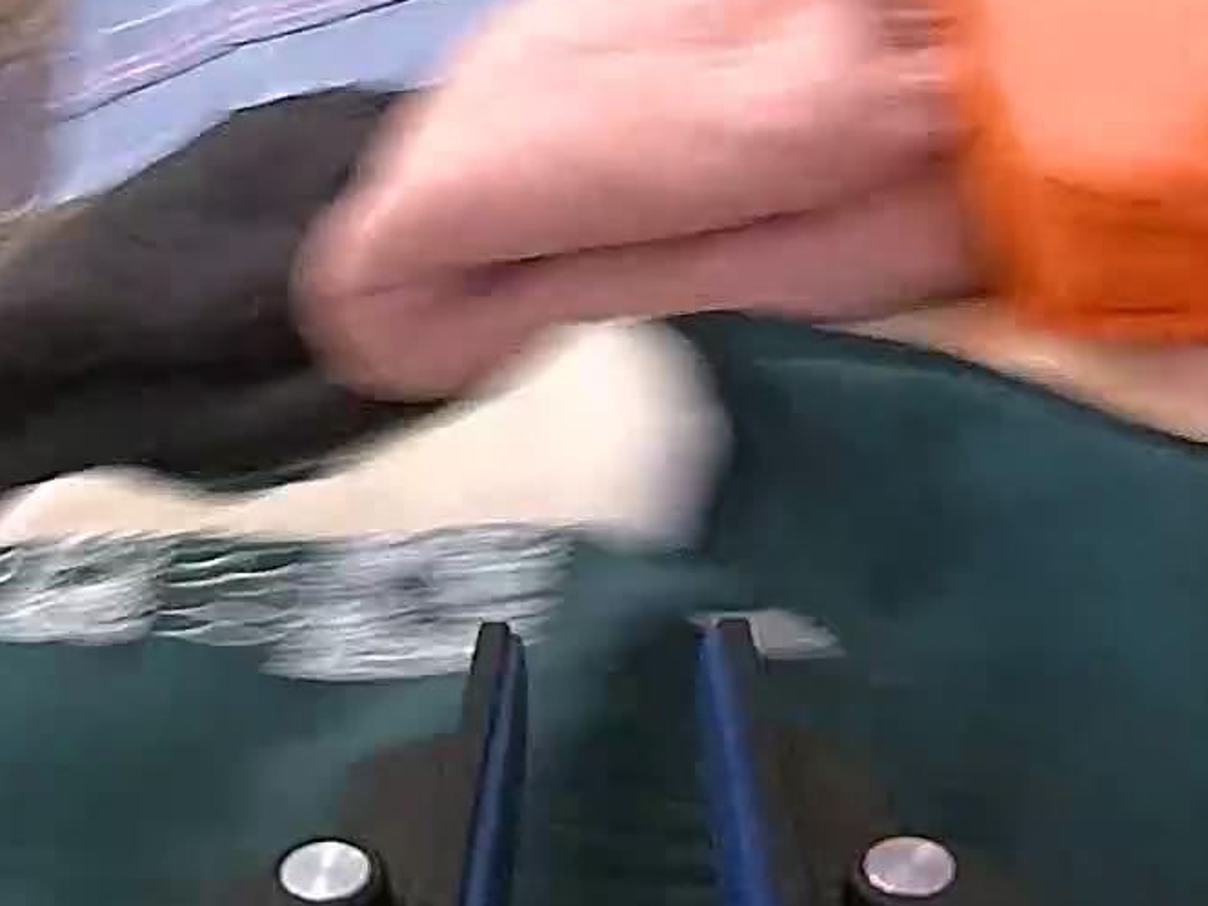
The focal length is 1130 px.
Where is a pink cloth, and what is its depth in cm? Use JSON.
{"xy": [712, 113], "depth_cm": 33.2}
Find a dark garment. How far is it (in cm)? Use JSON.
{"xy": [126, 328], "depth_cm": 40.5}
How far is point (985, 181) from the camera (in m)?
0.300
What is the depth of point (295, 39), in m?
0.945
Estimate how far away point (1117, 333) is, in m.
0.278
